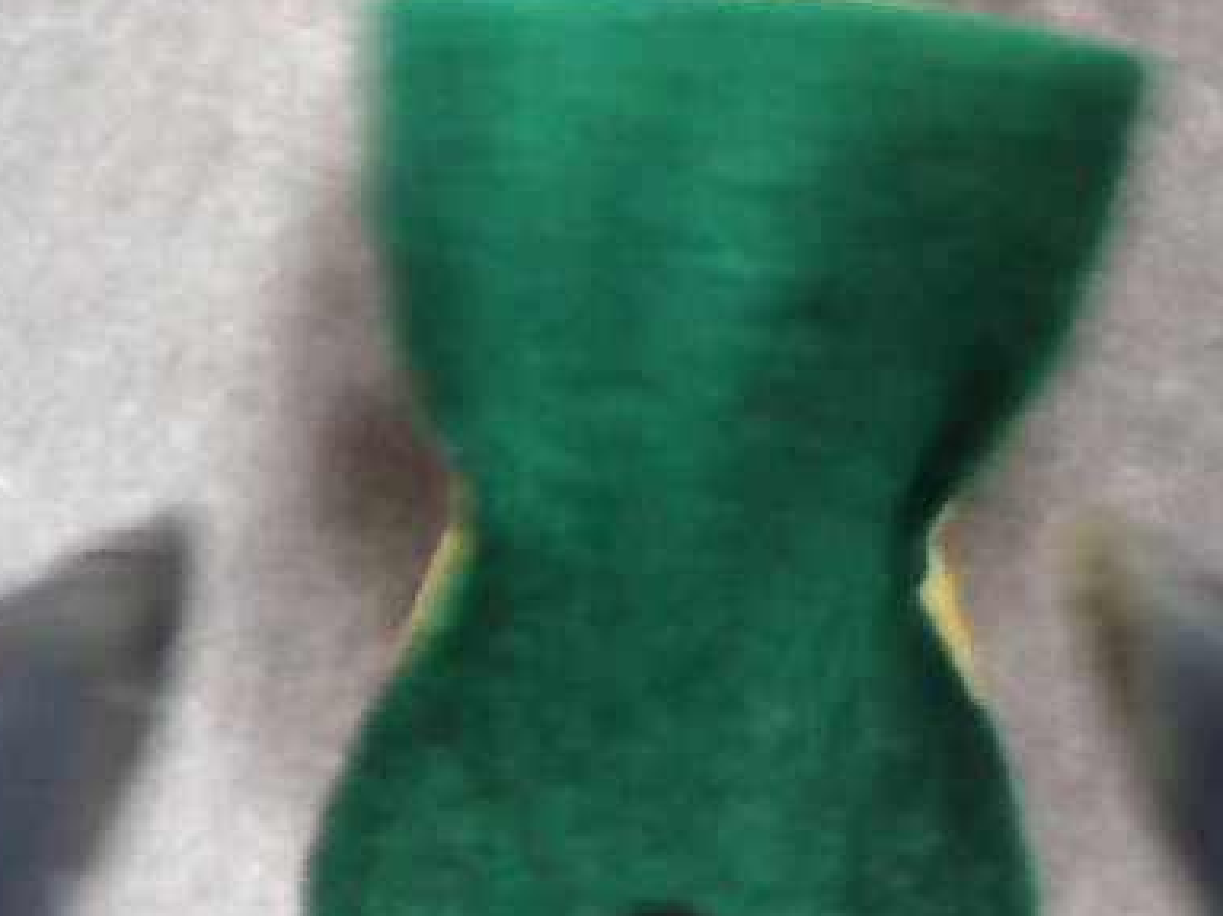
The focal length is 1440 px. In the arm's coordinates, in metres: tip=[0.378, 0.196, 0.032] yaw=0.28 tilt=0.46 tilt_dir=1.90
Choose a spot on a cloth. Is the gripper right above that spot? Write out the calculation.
Cloth: pixel (729, 333)
Where the gripper would land: (640, 542)
Error right in the image ≈ 0.007 m
Error up in the image ≈ 0.019 m
Image right, in the arm's axes = (cos(yaw), sin(yaw)) = (cos(0.28), sin(0.28)) = (0.961, 0.276)
Image up, in the arm's axes = (-sin(yaw), cos(yaw)) = (-0.276, 0.961)
Move = error right × image right + error up × image up = 0.007 × (0.961, 0.276) + 0.019 × (-0.276, 0.961) = (0.001, 0.020) m
Target = tip + move = (0.378, 0.196) + (0.001, 0.020) = (0.379, 0.216) m
Length of the move = √(0.001² + 0.020²) = 0.02002 m
Lined up (within 0.02 m)? 0.02002 ≥ 0.02, so no
